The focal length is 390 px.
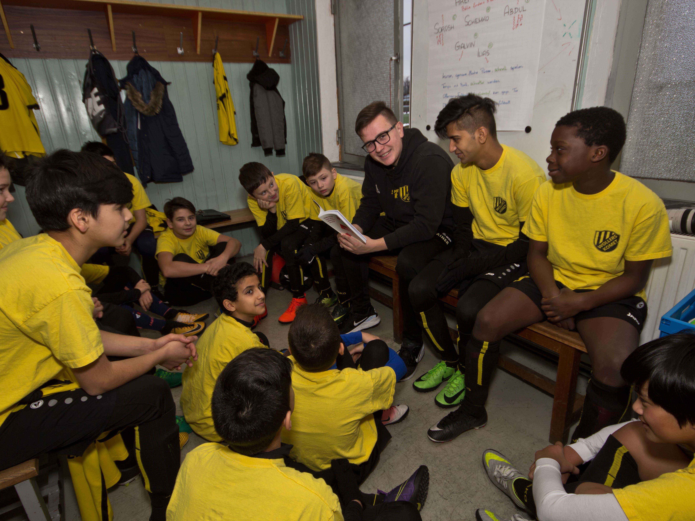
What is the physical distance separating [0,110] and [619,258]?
12.3 ft

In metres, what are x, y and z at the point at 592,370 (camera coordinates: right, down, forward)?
(0.86, 0.39, 1.37)

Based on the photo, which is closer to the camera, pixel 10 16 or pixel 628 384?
pixel 628 384

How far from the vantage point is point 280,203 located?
3014mm

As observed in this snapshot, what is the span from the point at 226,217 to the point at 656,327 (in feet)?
10.5

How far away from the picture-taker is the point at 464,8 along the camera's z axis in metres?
2.40

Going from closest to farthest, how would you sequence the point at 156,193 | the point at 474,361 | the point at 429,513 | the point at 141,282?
the point at 429,513 → the point at 474,361 → the point at 141,282 → the point at 156,193

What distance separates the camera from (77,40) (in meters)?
3.06

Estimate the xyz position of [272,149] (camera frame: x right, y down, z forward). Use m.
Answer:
(-0.77, -1.14, 4.02)

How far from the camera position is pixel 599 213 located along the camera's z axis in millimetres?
1473

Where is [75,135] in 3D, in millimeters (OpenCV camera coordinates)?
(-2238, -1030, 3215)

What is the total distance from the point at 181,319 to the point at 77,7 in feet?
8.23

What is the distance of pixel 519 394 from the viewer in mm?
1935

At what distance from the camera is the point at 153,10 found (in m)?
3.16

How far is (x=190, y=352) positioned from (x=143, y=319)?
1.38 m

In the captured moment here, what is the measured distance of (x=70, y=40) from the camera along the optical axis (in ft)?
9.96

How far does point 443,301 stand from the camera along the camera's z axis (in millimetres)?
2109

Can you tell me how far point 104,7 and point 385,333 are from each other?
128 inches

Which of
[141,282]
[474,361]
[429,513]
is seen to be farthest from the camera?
[141,282]

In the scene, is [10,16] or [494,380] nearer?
[494,380]

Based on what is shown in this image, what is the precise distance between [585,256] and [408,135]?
1103mm

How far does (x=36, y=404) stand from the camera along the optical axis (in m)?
1.12

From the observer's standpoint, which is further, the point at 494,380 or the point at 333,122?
the point at 333,122
